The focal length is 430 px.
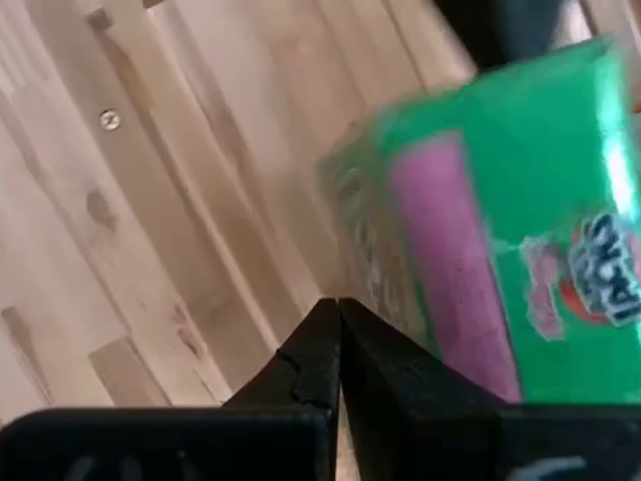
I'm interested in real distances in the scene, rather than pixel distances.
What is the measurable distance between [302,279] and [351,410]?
0.107 m

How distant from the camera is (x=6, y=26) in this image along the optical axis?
320 millimetres

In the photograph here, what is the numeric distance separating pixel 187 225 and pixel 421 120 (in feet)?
0.451

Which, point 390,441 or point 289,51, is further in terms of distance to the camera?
point 289,51

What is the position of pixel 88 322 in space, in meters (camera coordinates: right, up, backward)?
(-0.191, -0.068, -0.346)

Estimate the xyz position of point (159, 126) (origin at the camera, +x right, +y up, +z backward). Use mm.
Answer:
(-69, 49, -181)

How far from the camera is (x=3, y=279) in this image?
336 millimetres

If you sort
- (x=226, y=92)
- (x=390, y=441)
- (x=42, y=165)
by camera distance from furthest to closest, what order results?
(x=42, y=165) > (x=226, y=92) > (x=390, y=441)

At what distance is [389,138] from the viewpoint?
0.071 metres

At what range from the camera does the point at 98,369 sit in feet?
1.151

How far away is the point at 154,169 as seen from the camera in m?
0.182

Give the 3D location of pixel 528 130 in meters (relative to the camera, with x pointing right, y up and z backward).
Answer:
(0.032, 0.017, -0.069)

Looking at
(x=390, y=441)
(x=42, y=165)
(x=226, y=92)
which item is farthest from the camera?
(x=42, y=165)

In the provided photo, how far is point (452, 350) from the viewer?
0.244 ft

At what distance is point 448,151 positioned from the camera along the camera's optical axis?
2.71 inches

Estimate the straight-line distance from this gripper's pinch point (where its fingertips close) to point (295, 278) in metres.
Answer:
0.084

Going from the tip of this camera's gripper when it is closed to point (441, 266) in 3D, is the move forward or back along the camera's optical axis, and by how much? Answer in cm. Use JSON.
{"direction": "back", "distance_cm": 3.7}

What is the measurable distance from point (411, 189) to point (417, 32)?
145mm

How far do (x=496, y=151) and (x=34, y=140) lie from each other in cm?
37.0

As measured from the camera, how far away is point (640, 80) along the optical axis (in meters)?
0.201

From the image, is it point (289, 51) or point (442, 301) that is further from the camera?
point (289, 51)

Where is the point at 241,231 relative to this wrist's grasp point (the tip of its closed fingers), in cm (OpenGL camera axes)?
(-4.0, 2.2, -7.8)

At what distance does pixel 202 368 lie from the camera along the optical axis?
0.361 m

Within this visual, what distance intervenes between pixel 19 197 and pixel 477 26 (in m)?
0.360

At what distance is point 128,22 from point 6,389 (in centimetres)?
32.6

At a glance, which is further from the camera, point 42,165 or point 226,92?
point 42,165

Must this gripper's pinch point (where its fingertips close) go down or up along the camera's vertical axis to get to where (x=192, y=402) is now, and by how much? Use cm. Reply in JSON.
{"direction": "down", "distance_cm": 12.0}
